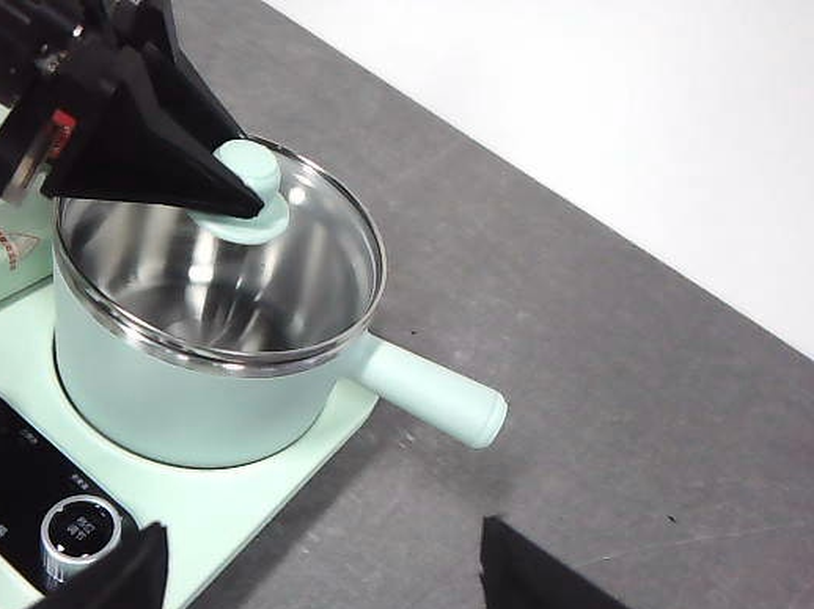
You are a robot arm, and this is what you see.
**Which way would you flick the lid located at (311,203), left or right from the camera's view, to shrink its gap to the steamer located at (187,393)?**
left

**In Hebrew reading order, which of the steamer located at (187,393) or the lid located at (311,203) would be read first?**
the lid

